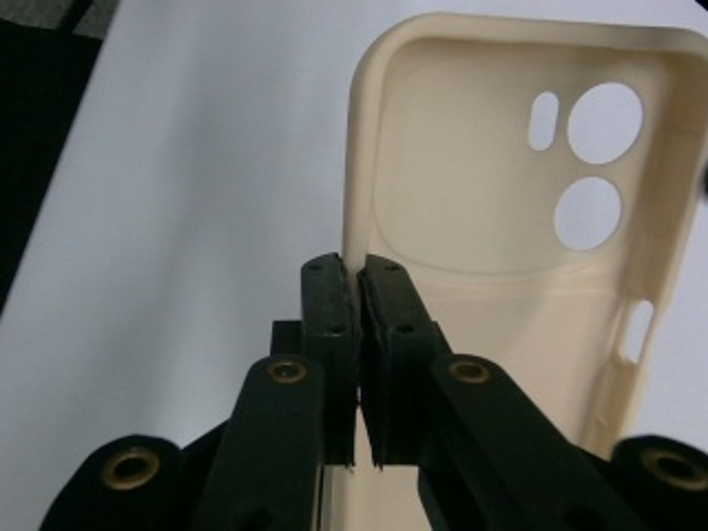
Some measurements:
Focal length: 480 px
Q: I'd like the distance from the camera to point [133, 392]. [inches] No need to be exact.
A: Depth: 6 in.
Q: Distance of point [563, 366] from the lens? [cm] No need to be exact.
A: About 14 cm from the camera.
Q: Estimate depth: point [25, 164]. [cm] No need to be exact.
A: About 16 cm.
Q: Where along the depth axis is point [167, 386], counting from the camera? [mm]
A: Roughly 152 mm from the viewpoint.
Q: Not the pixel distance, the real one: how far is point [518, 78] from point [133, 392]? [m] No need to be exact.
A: Roughly 0.14 m in a straight line.
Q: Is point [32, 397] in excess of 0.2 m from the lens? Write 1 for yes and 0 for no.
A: 0
